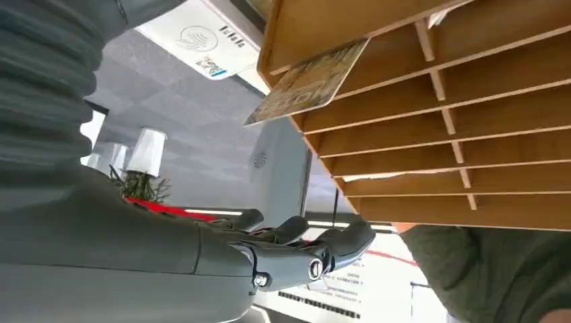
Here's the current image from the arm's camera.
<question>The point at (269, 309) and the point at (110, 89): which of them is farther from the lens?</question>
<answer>point at (269, 309)</answer>
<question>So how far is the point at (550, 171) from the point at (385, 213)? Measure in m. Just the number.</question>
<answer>0.12</answer>
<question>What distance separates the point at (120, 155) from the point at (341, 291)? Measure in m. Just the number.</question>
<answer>4.06</answer>
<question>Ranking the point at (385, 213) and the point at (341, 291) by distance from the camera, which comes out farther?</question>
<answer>point at (341, 291)</answer>
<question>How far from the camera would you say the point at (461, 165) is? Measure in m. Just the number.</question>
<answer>0.18</answer>
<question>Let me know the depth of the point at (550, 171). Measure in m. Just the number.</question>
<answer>0.18</answer>
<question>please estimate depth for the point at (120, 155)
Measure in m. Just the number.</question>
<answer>3.52</answer>
